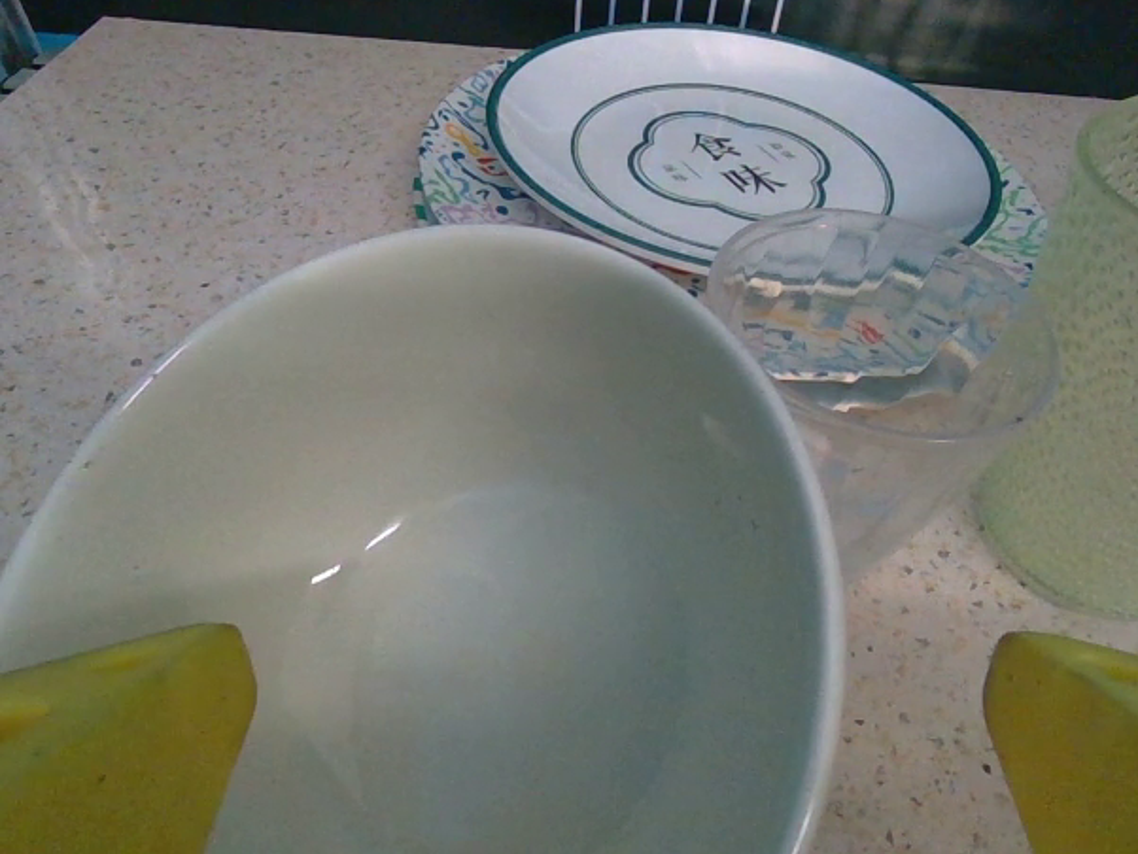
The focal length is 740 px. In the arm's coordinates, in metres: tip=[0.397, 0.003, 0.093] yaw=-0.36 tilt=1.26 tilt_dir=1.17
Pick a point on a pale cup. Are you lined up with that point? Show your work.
Pale cup: pixel (1114, 365)
Where the gripper would land, going straight down: (573, 844)
Offset right in the picture ≈ 0.107 m
Offset up in the picture ≈ 0.074 m
Picture right, in the arm's axes = (cos(yaw), sin(yaw)) = (cos(-0.36), sin(-0.36)) = (0.936, -0.352)
Picture up, in the arm's axes = (-sin(yaw), cos(yaw)) = (0.352, 0.936)
Move = offset right × picture right + offset up × picture up = 0.107 × (0.936, -0.352) + 0.074 × (0.352, 0.936) = (0.126, 0.032) m
Goal = tip + move = (0.397, 0.003) + (0.126, 0.032) = (0.523, 0.035) m
Distance to move = √(0.126² + 0.032²) = 0.130 m
Lined up (within 0.02 m)? 0.130 ≥ 0.02, so no
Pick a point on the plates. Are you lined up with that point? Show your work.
Plates: pixel (740, 150)
Where the gripper would land, going straight down: (573, 844)
Offset right in the picture ≈ 0.058 m
Offset up in the picture ≈ 0.257 m
Picture right, in the arm's axes = (cos(yaw), sin(yaw)) = (cos(-0.36), sin(-0.36)) = (0.936, -0.352)
Picture up, in the arm's axes = (-sin(yaw), cos(yaw)) = (0.352, 0.936)
Move = offset right × picture right + offset up × picture up = 0.058 × (0.936, -0.352) + 0.257 × (0.352, 0.936) = (0.145, 0.220) m
Goal = tip + move = (0.397, 0.003) + (0.145, 0.220) = (0.542, 0.223) m
Distance to move = √(0.145² + 0.220²) = 0.263 m
Lined up (within 0.02 m)? 0.263 ≥ 0.02, so no
